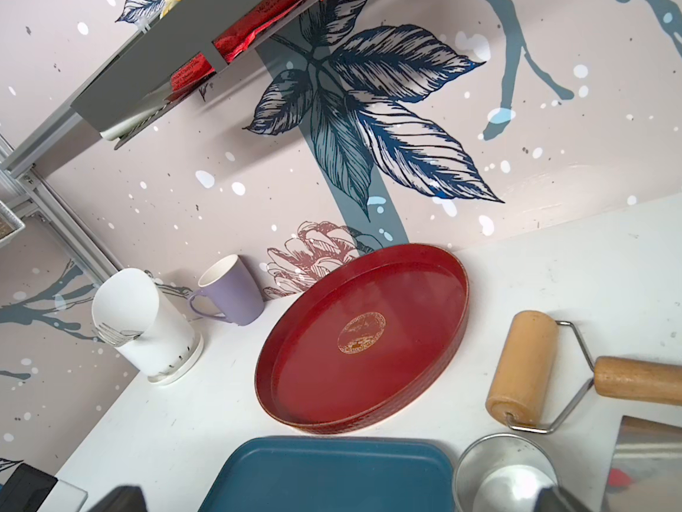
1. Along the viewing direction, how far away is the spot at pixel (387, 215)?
600 millimetres
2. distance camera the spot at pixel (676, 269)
368 millimetres
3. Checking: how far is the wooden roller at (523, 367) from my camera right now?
320 millimetres
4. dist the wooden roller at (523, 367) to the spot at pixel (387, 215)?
324 millimetres
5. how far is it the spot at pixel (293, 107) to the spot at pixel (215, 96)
121 millimetres
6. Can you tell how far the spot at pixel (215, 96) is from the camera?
589 millimetres
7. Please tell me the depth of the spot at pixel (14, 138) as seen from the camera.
719 millimetres
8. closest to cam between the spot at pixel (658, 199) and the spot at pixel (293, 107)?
the spot at pixel (658, 199)
